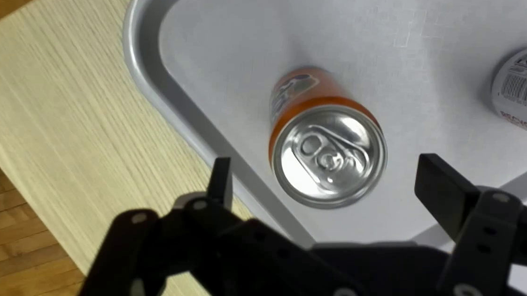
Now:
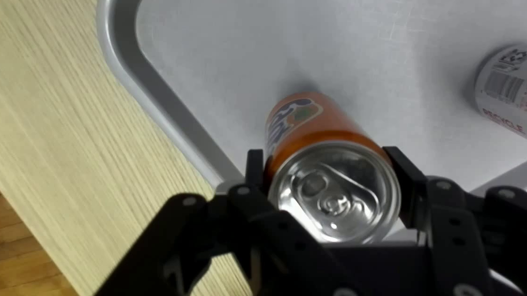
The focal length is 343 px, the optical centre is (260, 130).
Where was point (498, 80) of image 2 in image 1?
[515, 84]
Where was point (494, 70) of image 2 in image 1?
[510, 73]
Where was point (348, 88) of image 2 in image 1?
[366, 95]
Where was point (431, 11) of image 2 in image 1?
[446, 17]
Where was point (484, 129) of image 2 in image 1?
[501, 130]
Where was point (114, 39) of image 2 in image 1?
[139, 57]
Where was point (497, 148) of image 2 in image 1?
[515, 148]
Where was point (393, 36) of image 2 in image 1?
[409, 43]
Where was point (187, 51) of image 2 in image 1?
[208, 65]
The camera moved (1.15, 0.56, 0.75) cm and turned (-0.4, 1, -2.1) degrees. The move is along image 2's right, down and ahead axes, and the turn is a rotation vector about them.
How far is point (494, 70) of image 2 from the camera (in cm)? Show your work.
Same point in image 1: (510, 73)
Lens distortion: small
Without the rotation = (510, 73) rotated by (0.4, -1, 2.1) degrees = (503, 80)
Shift in y = 80 − 70 = 10 px
Pixels from centre = 80 − 130 = -50 px
Depth = (focal length × move down − pixels from centre × move ahead) / shift = (343 × 0.56 − (-50) × 0.75) / 10 = (192.08 − (-37.5)) / 10 = 229.58 / 10 = 23.0 cm
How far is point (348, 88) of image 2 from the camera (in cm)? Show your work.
Same point in image 1: (366, 95)
Lens distortion: small
Without the rotation = (366, 95) rotated by (0.4, -1, 2.1) degrees = (361, 97)
Shift in x = 361 − 348 = 13 px
Pixels from centre = 361 − 260 = 101 px
Depth = (focal length × move right − pixels from centre × move ahead) / shift = (343 × 1.15 − 101 × 0.75) / 13 = (394.45 − 75.75) / 13 = 318.7 / 13 = 24.5 cm
